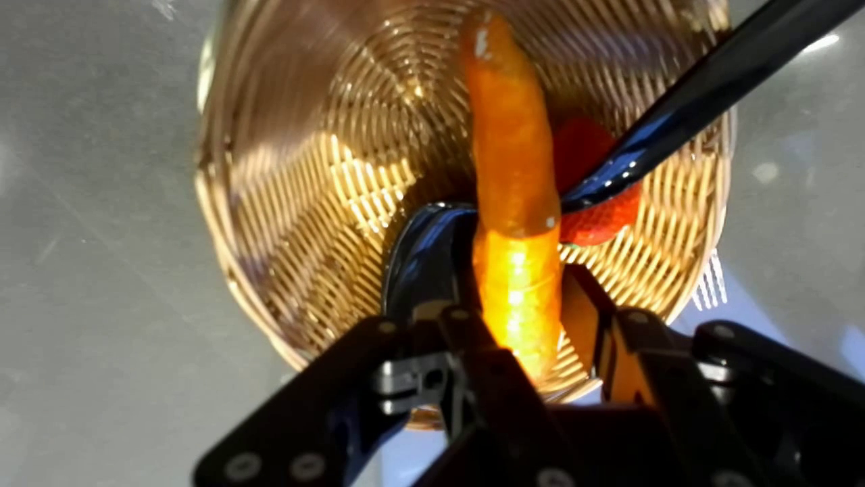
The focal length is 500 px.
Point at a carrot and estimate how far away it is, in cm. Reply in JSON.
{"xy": [509, 149], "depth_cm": 14.6}
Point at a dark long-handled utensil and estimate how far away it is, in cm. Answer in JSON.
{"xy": [676, 122], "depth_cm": 13.5}
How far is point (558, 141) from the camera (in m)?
0.177
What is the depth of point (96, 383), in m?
0.387
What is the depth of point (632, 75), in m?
0.156
